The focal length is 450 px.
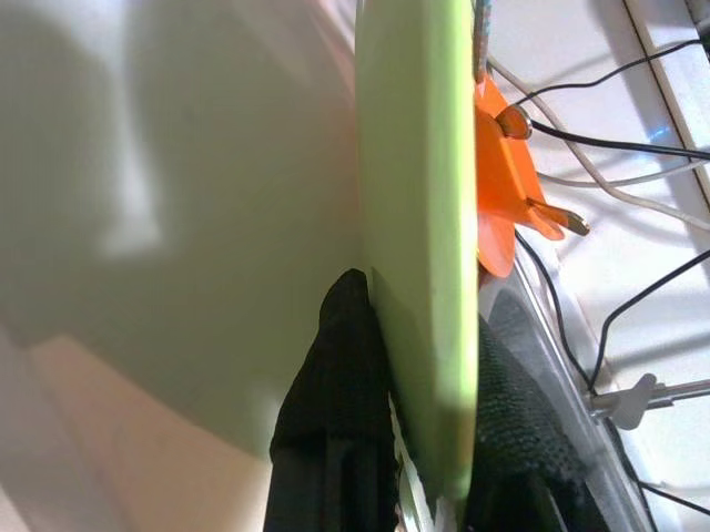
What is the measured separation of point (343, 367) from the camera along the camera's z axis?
68 millimetres

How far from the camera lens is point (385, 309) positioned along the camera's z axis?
0.077 m

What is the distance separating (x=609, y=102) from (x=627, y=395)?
336mm

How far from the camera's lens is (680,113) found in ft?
1.531

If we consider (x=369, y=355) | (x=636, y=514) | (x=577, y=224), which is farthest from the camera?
(x=636, y=514)

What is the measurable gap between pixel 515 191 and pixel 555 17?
1.090 ft

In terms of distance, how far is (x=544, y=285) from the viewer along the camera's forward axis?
1.908 feet

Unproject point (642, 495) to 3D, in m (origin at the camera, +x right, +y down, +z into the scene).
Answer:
(0.404, 0.323, 0.628)

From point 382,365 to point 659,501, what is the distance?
0.774 meters

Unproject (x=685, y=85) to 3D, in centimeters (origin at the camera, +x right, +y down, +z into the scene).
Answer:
(33.9, -18.8, 45.7)

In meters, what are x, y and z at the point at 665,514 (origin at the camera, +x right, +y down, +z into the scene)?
(0.442, 0.354, 0.638)

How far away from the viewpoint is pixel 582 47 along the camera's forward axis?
0.496 m

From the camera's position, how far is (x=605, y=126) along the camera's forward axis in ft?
1.670

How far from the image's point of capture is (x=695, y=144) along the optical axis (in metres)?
0.467

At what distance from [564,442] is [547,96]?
0.548 m

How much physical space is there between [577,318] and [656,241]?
133mm

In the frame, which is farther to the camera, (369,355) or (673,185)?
(673,185)

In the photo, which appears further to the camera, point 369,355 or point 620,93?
point 620,93

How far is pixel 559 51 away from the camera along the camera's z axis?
1.660 ft

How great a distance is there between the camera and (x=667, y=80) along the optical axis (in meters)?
0.464

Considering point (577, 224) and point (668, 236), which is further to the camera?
point (668, 236)

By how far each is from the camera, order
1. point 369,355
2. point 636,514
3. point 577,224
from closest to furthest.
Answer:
point 369,355
point 577,224
point 636,514

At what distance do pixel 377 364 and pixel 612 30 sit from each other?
22.26 inches
